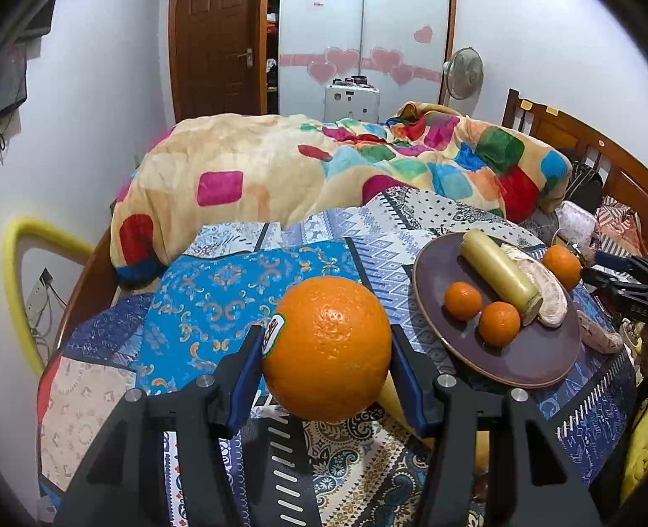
Q1. Guess how far the colourful blanket seen at (x=326, y=170) is from the lens. [centimetres] Round it. Digits only.
A1. 51

Q2. distance from camera to the large orange seen at (x=326, y=347) (centimetres)? Round it. Digits only.
A2. 9

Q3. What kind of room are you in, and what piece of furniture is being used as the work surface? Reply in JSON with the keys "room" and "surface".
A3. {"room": "bedroom", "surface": "bed covered with patterned cloth"}

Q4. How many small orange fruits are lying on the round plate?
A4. Three

Q5. For this image, determine the depth of the brown plate seen at (x=528, y=364). [centimetres] Round it. Digits only.
A5. 15

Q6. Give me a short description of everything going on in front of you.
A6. My gripper is around a large orange above a bed covered in patterned cloth. Beside it is a dark plate holding smaller orange fruits and a few pale items, and a colourful blanket is bunched up behind. In the background are a wooden door, a cabinet decorated with pink hearts and a small fan.

